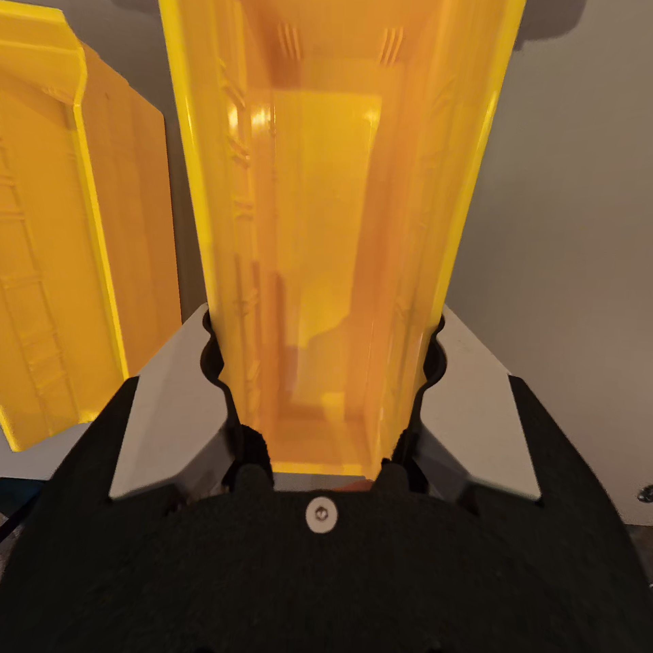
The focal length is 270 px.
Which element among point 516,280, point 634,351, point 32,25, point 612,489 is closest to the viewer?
point 32,25

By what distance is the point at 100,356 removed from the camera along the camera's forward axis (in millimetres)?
286

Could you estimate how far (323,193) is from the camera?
0.606 ft

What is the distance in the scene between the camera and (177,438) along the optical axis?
67 mm

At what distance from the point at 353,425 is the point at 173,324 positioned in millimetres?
195

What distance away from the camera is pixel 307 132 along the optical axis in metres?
0.172

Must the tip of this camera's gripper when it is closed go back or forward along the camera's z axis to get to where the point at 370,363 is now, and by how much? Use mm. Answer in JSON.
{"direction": "forward", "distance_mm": 70}

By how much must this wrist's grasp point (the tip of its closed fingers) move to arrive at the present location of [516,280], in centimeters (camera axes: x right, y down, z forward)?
(18.5, -3.0, 11.4)

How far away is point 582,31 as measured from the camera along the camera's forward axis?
0.199 m

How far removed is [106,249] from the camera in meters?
0.163

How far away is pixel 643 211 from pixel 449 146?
0.270m

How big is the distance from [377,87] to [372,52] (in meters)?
0.015

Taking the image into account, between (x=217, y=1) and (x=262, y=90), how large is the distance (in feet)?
0.160

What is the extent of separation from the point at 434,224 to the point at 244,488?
0.114 metres

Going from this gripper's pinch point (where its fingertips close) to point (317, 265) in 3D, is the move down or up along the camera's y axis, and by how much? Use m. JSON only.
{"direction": "up", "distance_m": 0.030}

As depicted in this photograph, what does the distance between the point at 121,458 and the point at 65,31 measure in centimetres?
19.9

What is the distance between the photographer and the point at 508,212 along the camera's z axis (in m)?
0.245

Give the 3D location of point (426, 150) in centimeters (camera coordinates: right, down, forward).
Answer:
(4.6, -8.1, 12.6)

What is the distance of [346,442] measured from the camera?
0.227m

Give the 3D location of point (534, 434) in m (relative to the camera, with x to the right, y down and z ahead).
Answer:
(0.051, 0.027, 0.068)

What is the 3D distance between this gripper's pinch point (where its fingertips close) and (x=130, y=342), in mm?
147

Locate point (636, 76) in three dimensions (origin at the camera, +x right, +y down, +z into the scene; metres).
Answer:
(0.235, -0.189, 0.207)

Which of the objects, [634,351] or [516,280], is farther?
[634,351]

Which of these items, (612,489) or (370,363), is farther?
(612,489)

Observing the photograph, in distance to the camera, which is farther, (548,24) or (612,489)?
(612,489)

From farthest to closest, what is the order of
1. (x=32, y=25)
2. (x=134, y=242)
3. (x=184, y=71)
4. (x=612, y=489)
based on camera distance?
(x=612, y=489) → (x=134, y=242) → (x=32, y=25) → (x=184, y=71)

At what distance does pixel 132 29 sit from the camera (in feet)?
0.666
